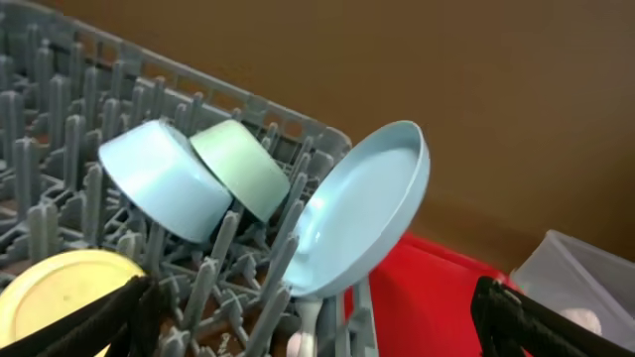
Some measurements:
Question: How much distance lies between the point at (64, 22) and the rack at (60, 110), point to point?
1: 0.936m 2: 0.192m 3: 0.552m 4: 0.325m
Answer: 2

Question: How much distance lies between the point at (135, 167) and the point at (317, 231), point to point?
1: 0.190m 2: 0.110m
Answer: 1

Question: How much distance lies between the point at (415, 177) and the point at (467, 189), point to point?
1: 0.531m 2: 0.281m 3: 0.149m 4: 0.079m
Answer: 1

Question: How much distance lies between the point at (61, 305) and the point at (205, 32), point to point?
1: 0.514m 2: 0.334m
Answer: 1

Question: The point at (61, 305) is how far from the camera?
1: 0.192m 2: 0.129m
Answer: 2

